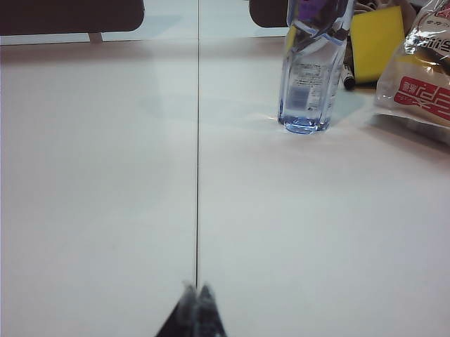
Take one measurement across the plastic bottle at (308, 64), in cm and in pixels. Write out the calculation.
Physical size ≈ 5.8 cm
Opposite edges: (284, 62), (341, 68)
Apparent size = √((341 - 284)² + (68 - 62)²) = 57 px
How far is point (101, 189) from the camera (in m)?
0.30
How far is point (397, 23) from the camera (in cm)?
44.9
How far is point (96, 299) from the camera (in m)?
0.21
